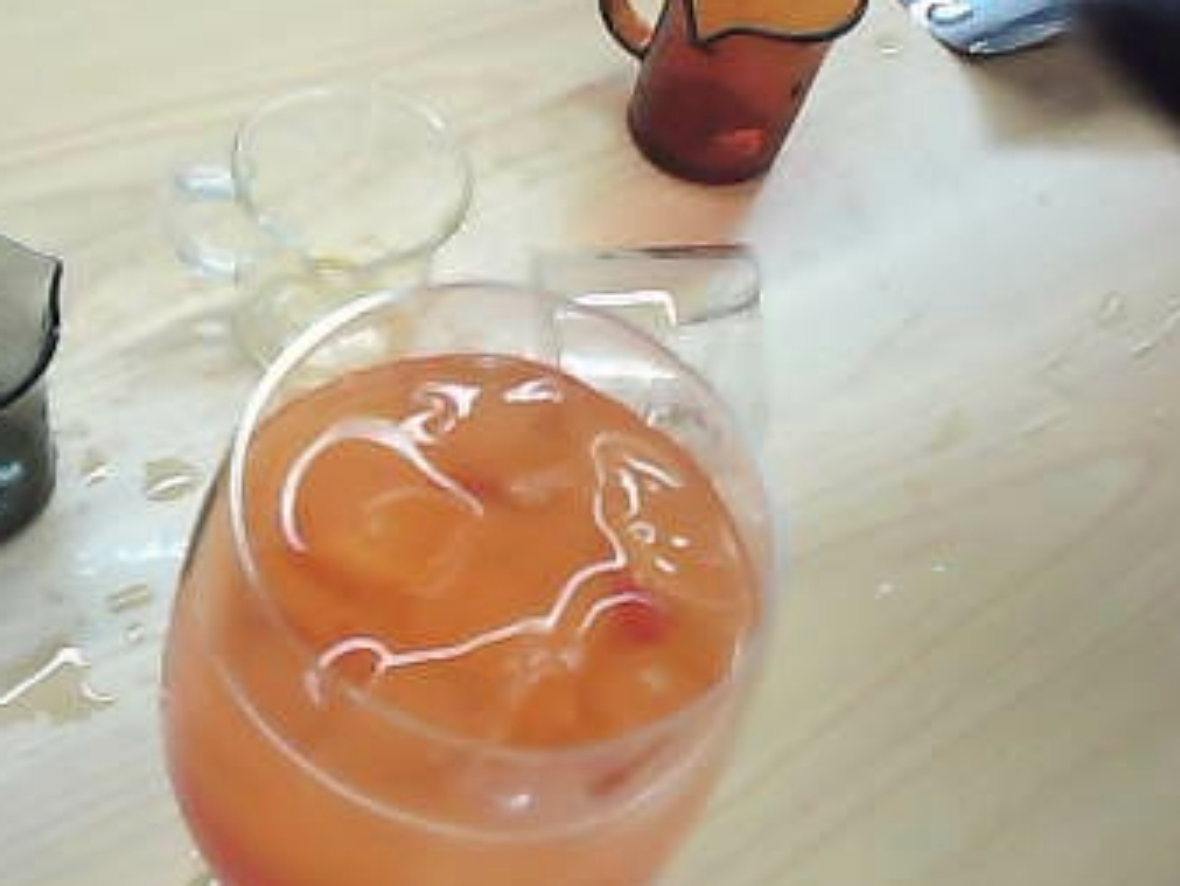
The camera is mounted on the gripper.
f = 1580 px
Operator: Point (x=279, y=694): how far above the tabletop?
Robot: It's 191 mm up.
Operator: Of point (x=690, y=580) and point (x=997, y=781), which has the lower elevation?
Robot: It's point (x=997, y=781).
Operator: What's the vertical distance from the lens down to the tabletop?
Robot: The camera is at 348 mm.
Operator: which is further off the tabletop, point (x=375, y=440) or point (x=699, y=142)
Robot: It's point (x=375, y=440).
